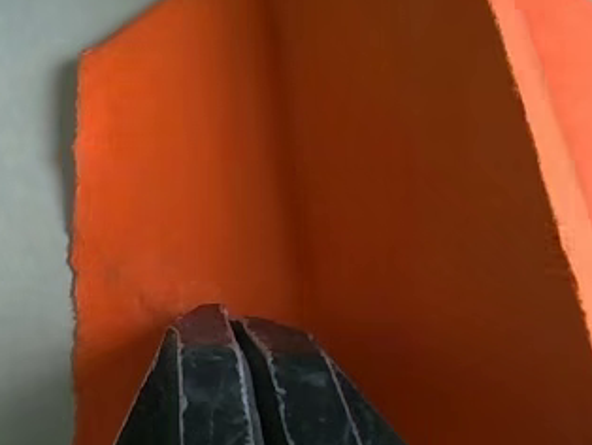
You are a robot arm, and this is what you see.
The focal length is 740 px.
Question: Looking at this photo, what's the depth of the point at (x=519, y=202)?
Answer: 8.6 cm

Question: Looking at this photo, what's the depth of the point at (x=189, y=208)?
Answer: 11.6 cm

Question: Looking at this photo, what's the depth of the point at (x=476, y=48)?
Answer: 9.6 cm

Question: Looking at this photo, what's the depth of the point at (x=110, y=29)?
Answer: 13.1 cm

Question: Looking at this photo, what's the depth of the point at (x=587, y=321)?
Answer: 7.8 cm

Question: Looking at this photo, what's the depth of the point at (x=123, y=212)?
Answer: 11.3 cm

